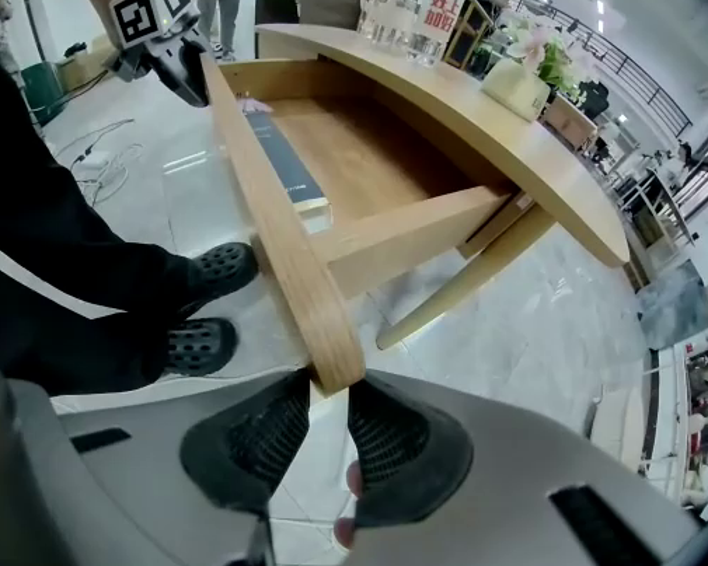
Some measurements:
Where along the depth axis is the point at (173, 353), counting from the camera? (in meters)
0.32m
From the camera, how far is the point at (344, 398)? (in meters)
0.43m
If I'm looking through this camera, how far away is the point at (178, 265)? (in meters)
0.33m
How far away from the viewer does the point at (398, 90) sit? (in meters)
0.15m
